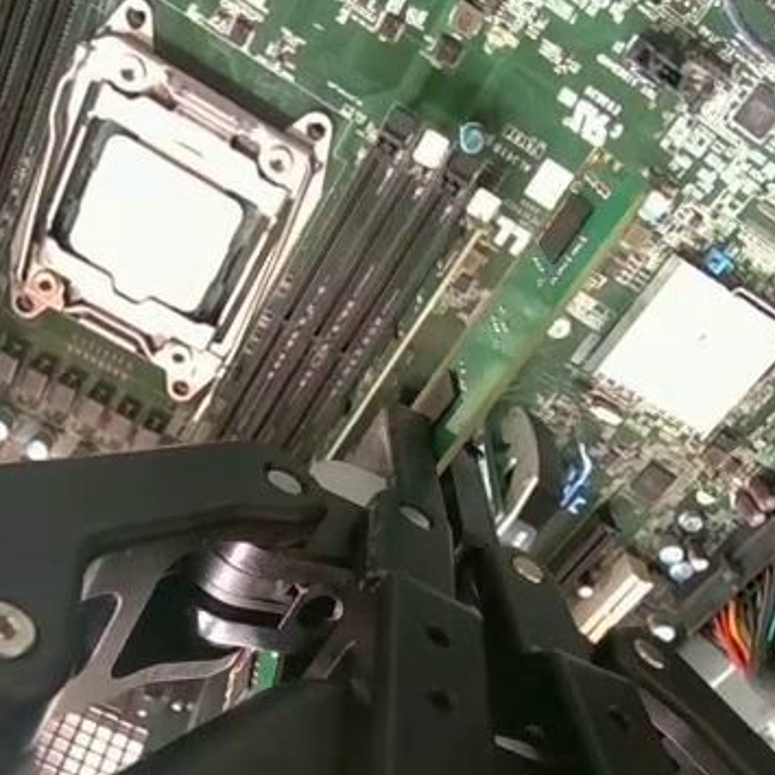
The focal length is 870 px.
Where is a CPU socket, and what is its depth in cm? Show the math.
Position in the image: (171, 206)
Edge pixels: (48, 139), (282, 266)
Apparent size = √((282 - 48)² + (266 - 139)²) = 266 px
Physical size ≈ 7.6 cm
Distance = focal length × physical size / apparent size = 870 × 7.6 / 266 = 24.9 cm
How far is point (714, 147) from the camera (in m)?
0.240
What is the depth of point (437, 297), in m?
0.267
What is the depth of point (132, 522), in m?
0.095
